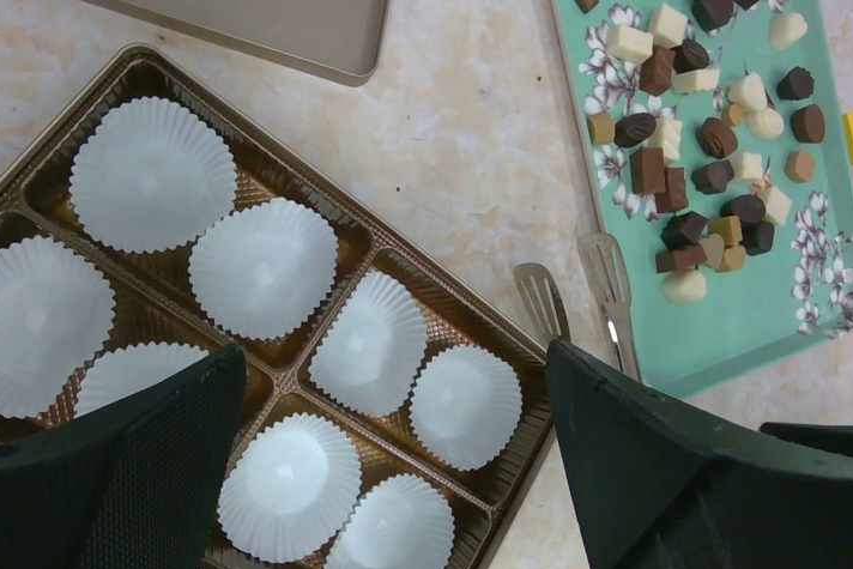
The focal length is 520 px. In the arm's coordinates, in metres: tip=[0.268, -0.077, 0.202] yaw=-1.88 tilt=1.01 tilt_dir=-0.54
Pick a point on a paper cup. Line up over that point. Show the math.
Paper cup: pixel (152, 180)
Going straight down, the gripper lands at: (305, 348)
Error right in the picture ≈ -0.084 m
Error up in the picture ≈ 0.093 m
Picture right, in the arm's axes = (cos(yaw), sin(yaw)) = (cos(-1.88), sin(-1.88)) = (-0.304, -0.953)
Picture up, in the arm's axes = (-sin(yaw), cos(yaw)) = (0.953, -0.304)
Move = error right · picture right + error up · picture up = -0.084 · (-0.304, -0.953) + 0.093 · (0.953, -0.304) = (0.114, 0.052) m
New position = tip + move = (0.268, -0.077) + (0.114, 0.052) = (0.382, -0.025) m
Length of the move = √(0.114² + 0.052²) = 0.125 m
Lined up to begin with (within 0.02 m)? 0.125 ≥ 0.02, so no
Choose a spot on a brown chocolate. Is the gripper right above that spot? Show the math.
Brown chocolate: pixel (646, 158)
Going straight down, the gripper lands at: (305, 348)
Error right in the picture ≈ 0.268 m
Error up in the picture ≈ 0.148 m
Picture right, in the arm's axes = (cos(yaw), sin(yaw)) = (cos(-1.88), sin(-1.88)) = (-0.304, -0.953)
Picture up, in the arm's axes = (-sin(yaw), cos(yaw)) = (0.953, -0.304)
Move = error right · picture right + error up · picture up = 0.268 · (-0.304, -0.953) + 0.148 · (0.953, -0.304) = (0.060, -0.300) m
New position = tip + move = (0.268, -0.077) + (0.060, -0.300) = (0.328, -0.377) m
Length of the move = √(0.060² + (-0.300)²) = 0.306 m
Lined up (within 0.02 m)? 0.306 ≥ 0.02, so no
